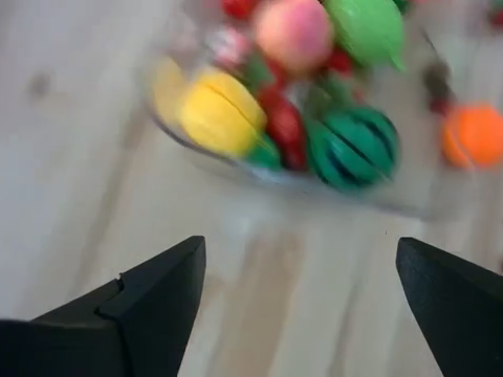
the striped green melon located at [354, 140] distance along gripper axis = 0.12 m
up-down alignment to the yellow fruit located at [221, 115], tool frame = 0.03 m up
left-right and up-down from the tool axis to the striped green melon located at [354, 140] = 0.04 m right; 0.01 m up
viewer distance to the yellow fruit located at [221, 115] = 0.21 m
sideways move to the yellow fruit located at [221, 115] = 0.04 m left
